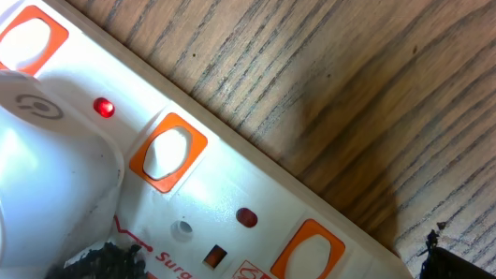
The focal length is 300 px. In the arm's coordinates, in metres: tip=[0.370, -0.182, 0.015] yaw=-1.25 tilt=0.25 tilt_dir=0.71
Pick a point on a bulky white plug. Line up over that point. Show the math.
Bulky white plug: at (33, 188)
Spot straight below the gripper: (277, 264)
Offset right in the picture ~ -0.049 m
Offset up in the picture ~ 0.032 m
Picture right, in the arm's axes = (cos(yaw), sin(yaw)) = (cos(-1.25), sin(-1.25)) = (0.315, -0.949)
Picture up, in the arm's axes = (-sin(yaw), cos(yaw)) = (0.949, 0.315)
Move = offset right * picture right + offset up * picture up = -0.049 * (0.315, -0.949) + 0.032 * (0.949, 0.315) = (0.015, 0.057) m
New position = tip + move = (0.370, -0.182) + (0.015, 0.057) = (0.385, -0.125) m
Distance to move = sqrt(0.015**2 + 0.057**2) = 0.059 m
Lined up before the move (within 0.02 m)? 0.059 >= 0.02, so no
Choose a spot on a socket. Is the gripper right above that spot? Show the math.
Socket: at (224, 188)
Spot straight below the gripper: (277, 264)
Offset right in the picture ~ -0.017 m
Offset up in the picture ~ 0.024 m
Picture right, in the arm's axes = (cos(yaw), sin(yaw)) = (cos(-1.25), sin(-1.25)) = (0.315, -0.949)
Picture up, in the arm's axes = (-sin(yaw), cos(yaw)) = (0.949, 0.315)
Move = offset right * picture right + offset up * picture up = -0.017 * (0.315, -0.949) + 0.024 * (0.949, 0.315) = (0.017, 0.024) m
New position = tip + move = (0.370, -0.182) + (0.017, 0.024) = (0.387, -0.158) m
Distance to move = sqrt(0.017**2 + 0.024**2) = 0.029 m
Lined up (within 0.02 m)? 0.029 >= 0.02, so no
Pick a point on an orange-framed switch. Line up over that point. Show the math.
Orange-framed switch: at (168, 152)
Spot straight below the gripper: (277, 264)
Offset right in the picture ~ -0.035 m
Offset up in the picture ~ 0.035 m
Picture right, in the arm's axes = (cos(yaw), sin(yaw)) = (cos(-1.25), sin(-1.25)) = (0.315, -0.949)
Picture up, in the arm's axes = (-sin(yaw), cos(yaw)) = (0.949, 0.315)
Move = offset right * picture right + offset up * picture up = -0.035 * (0.315, -0.949) + 0.035 * (0.949, 0.315) = (0.022, 0.044) m
New position = tip + move = (0.370, -0.182) + (0.022, 0.044) = (0.392, -0.138) m
Distance to move = sqrt(0.022**2 + 0.044**2) = 0.049 m
Lined up before the move (within 0.02 m)? 0.049 >= 0.02, so no
